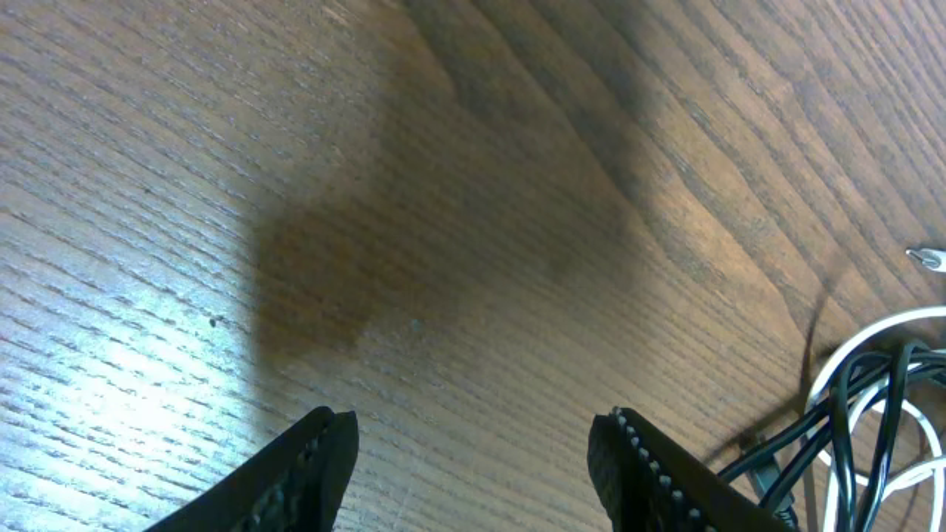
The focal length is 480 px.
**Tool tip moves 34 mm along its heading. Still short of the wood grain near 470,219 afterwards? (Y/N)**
Y

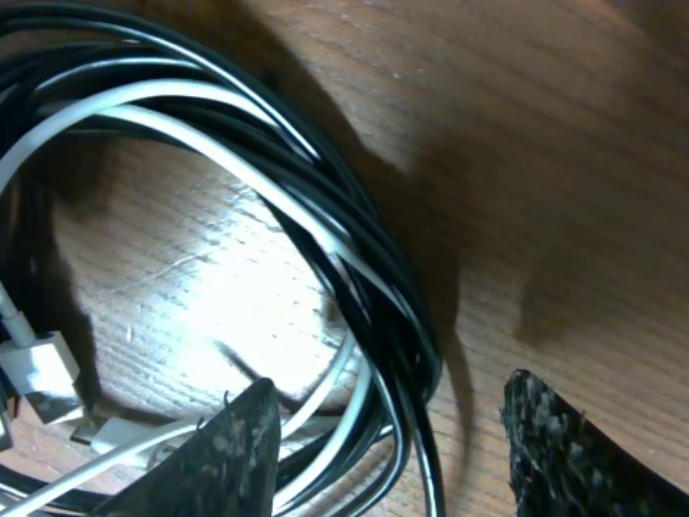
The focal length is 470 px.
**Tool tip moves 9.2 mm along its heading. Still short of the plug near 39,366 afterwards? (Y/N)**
Y

